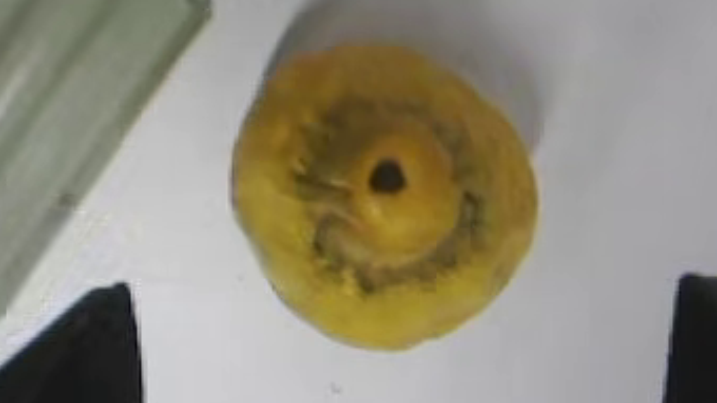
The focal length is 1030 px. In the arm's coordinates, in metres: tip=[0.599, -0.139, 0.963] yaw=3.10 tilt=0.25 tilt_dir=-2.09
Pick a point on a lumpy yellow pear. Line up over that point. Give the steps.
Lumpy yellow pear: at (384, 197)
Where the gripper would land: (354, 198)
Error right in the image ≈ 0.005 m
Error up in the image ≈ 0.001 m
Image right, in the arm's axes = (cos(yaw), sin(yaw)) = (cos(3.10), sin(3.10)) = (-0.999, 0.042)
Image up, in the arm's axes = (-sin(yaw), cos(yaw)) = (-0.042, -0.999)
Move = error right * image right + error up * image up = 0.005 * (-0.999, 0.042) + 0.001 * (-0.042, -0.999) = (-0.005, -0.001) m
Target = tip + move = (0.599, -0.139) + (-0.005, -0.001) = (0.594, -0.140) m
Length of the move = sqrt((-0.005)^2 + (-0.001)^2) = 0.005 m
Already lined up (within 0.02 m)? 0.005 < 0.02, so yes
